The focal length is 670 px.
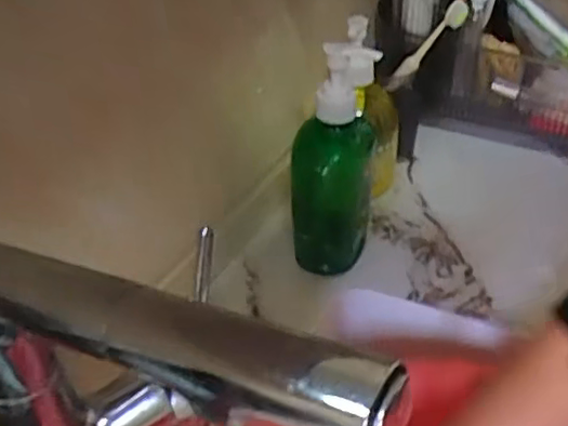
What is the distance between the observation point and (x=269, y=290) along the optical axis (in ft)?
1.84

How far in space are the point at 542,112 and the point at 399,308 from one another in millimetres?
287

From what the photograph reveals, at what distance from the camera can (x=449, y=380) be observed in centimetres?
46.1

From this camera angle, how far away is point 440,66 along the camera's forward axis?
714mm

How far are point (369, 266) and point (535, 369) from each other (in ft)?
0.79

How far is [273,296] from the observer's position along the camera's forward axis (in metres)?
0.56

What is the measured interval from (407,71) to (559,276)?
10.46 inches

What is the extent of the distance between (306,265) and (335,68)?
0.17 meters

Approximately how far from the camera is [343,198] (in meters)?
0.54

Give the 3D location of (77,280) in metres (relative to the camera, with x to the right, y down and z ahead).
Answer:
(-0.076, 0.026, 0.263)

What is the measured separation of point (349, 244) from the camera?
55.8 cm

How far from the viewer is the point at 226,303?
554mm

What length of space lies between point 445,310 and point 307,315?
0.364ft

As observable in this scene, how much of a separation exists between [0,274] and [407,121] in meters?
0.56

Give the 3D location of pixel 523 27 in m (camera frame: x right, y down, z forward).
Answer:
(0.266, -0.205, 0.714)

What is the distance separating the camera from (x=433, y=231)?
0.61 meters

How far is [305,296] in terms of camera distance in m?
0.56

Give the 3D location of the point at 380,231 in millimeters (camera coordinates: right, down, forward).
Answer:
(92, 18, 616)
